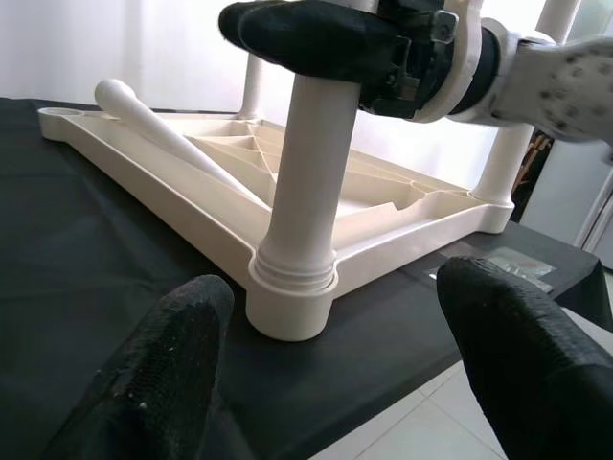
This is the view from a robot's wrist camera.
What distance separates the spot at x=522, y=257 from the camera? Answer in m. Around 0.427 m.
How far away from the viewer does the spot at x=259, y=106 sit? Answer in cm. I'd estimate 68.0 cm.
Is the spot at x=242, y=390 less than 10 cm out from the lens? No.
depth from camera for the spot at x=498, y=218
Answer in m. 0.458 m.
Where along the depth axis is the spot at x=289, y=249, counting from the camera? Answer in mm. Approximately 219 mm.
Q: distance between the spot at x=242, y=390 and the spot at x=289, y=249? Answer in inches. approx 3.0 in
